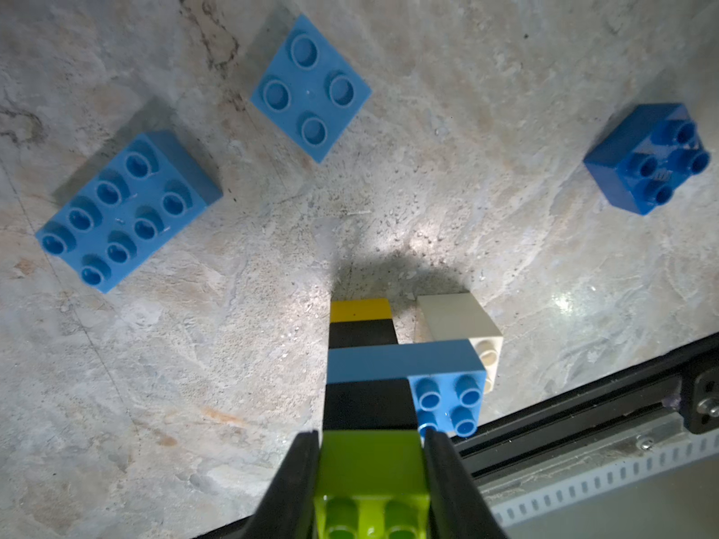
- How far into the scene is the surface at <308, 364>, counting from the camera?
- approx. 18.1 centimetres
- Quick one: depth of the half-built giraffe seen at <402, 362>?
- approx. 11.6 centimetres
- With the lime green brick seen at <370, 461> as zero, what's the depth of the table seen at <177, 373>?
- approx. 10.4 centimetres
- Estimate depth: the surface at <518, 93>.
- approx. 12.8 centimetres
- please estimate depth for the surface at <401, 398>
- approx. 9.9 centimetres
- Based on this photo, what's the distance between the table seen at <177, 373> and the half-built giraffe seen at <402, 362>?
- approx. 13.8 centimetres
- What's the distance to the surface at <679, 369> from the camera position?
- approx. 20.4 centimetres
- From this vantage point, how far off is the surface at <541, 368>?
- approx. 19.5 centimetres
